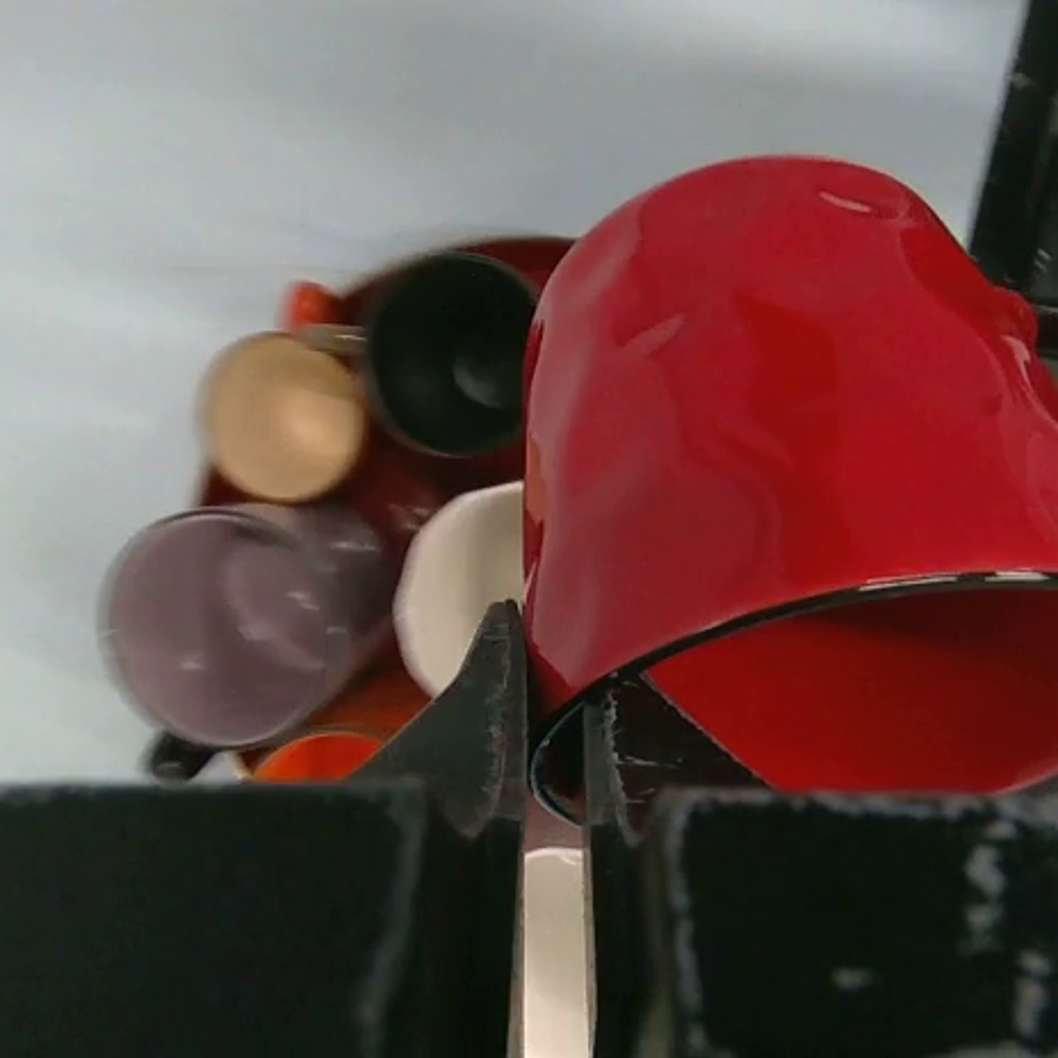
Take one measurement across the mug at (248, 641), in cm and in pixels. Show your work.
Actual size ≈ 8.7 cm
Opposite edges: (248, 505), (248, 744)
Size in the image = 744 - 505 = 239 px
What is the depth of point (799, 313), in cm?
11.7
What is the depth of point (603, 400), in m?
0.124
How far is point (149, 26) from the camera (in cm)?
38.2
